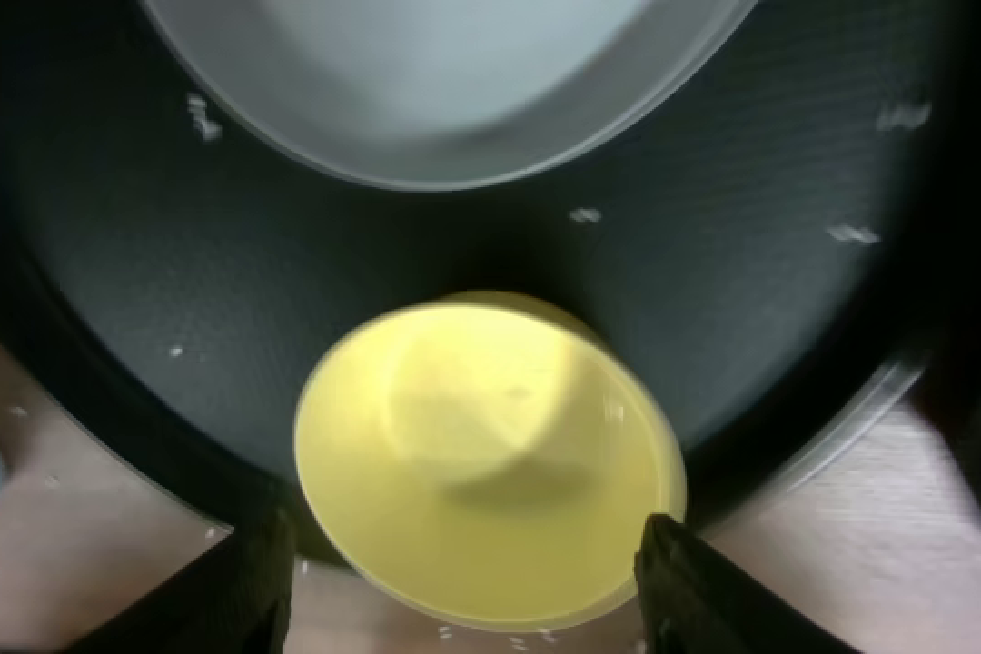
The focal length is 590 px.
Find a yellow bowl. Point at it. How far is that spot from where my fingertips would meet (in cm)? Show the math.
Where the fingertips would meet: pixel (460, 542), depth ≈ 9.5 cm
Yellow bowl: pixel (485, 445), depth ≈ 22.9 cm
Forward = object depth − fingertip depth = 22.9 − 9.5 = 13.4 cm
Right of the fingertips ≈ 1.0 cm
Down from the fingertips ≈ 1.2 cm
Straight-line distance = √(forward² + right² + down²) = √(13.4² + 1.0² + 1.2²) = 13.5 cm
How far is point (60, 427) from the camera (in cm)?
29.1
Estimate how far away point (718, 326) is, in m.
0.197
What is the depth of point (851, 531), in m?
0.221
